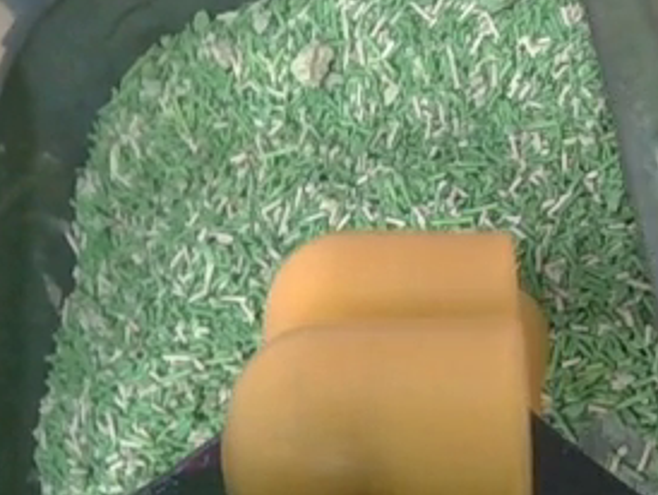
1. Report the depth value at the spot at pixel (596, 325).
9.6 in
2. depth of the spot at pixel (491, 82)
10.9 in
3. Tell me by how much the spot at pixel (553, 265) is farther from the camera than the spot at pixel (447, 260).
6.3 in
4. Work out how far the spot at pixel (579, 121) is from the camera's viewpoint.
10.2 in
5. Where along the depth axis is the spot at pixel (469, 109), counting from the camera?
11.1 in
